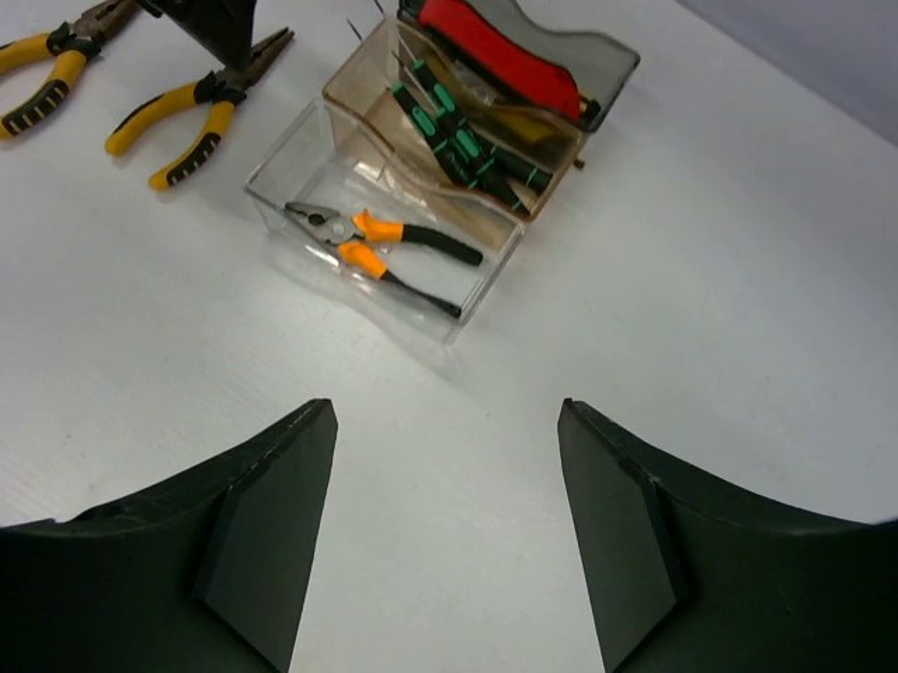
From the end effector fingertips to the pliers at pixel (79, 41) it is 429mm.
